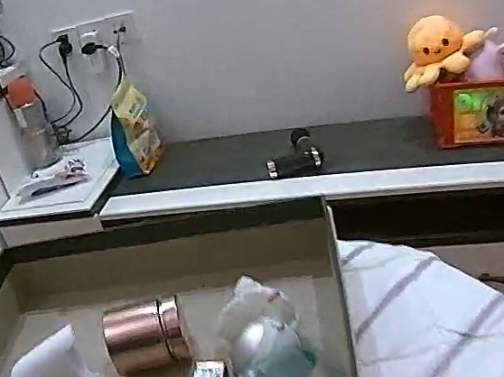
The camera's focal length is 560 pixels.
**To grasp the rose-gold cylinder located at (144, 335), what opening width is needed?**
5.2cm.

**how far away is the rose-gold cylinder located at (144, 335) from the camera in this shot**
35.7cm.

